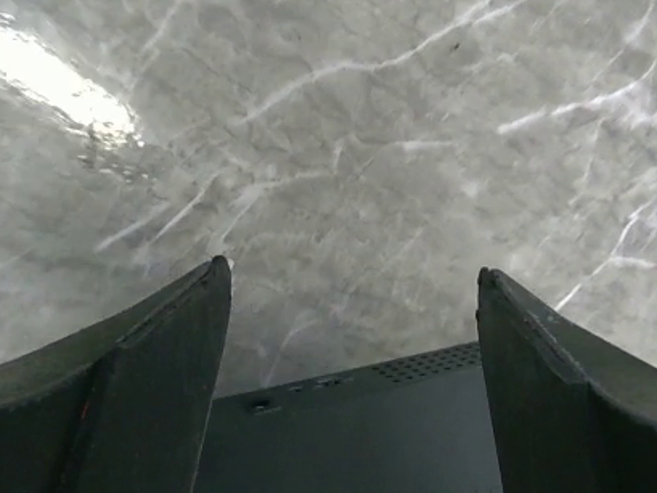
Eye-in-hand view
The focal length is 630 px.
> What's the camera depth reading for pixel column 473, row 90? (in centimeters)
Pixel column 473, row 90 lies at roughly 23.3 cm from the camera.
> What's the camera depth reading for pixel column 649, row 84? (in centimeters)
Pixel column 649, row 84 lies at roughly 27.1 cm from the camera.
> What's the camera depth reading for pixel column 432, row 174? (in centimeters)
Pixel column 432, row 174 lies at roughly 22.9 cm from the camera.
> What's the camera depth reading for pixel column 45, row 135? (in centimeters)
Pixel column 45, row 135 lies at roughly 17.8 cm from the camera.
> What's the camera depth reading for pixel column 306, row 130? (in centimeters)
Pixel column 306, row 130 lies at roughly 20.8 cm from the camera.
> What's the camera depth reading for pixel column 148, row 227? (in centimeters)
Pixel column 148, row 227 lies at roughly 19.2 cm from the camera.
